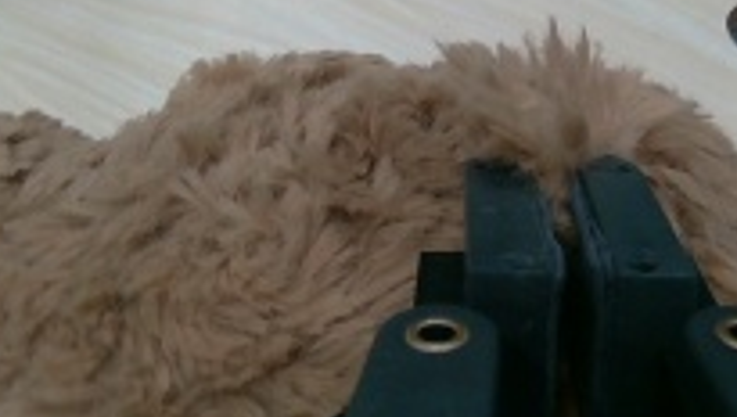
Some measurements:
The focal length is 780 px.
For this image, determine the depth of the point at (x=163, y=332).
approximately 0.111 metres
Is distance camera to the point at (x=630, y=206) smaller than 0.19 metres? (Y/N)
Y
